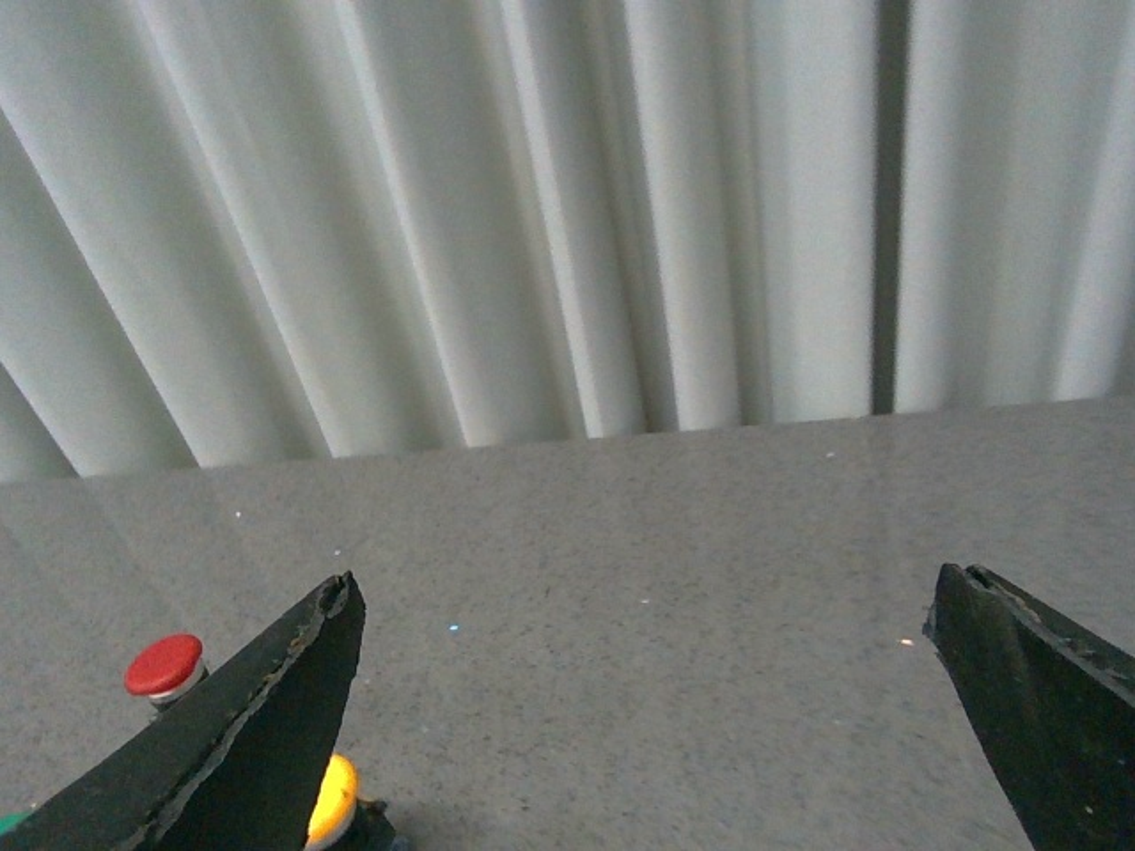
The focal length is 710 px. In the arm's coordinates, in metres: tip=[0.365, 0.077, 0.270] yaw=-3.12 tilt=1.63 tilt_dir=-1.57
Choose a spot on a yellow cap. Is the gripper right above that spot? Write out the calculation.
Yellow cap: pixel (332, 814)
Spot straight below the gripper: below the image
Error right in the image: about -0.139 m
Error up in the image: about 0.100 m
Image right, in the arm's axes = (cos(yaw), sin(yaw)) = (cos(-3.12), sin(-3.12)) = (-1.000, -0.022)
Image up, in the arm's axes = (-sin(yaw), cos(yaw)) = (0.022, -1.000)
Move = error right * image right + error up * image up = -0.139 * (-1.000, -0.022) + 0.100 * (0.022, -1.000) = (0.141, -0.097) m
Target = tip + move = (0.365, 0.077) + (0.141, -0.097) = (0.506, -0.020) m
Distance to move = sqrt(0.141^2 + (-0.097)^2) = 0.171 m
Lined up (within 0.02 m)? 0.171 >= 0.02, so no
